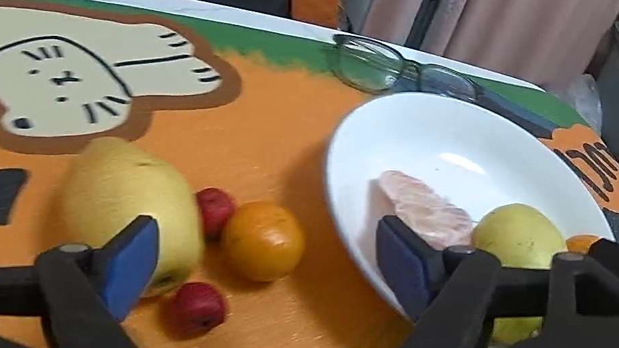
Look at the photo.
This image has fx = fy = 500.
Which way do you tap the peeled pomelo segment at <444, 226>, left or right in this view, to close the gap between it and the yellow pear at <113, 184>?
Left
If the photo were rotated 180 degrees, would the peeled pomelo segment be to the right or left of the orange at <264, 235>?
Left
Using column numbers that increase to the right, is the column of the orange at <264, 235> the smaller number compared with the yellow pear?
No
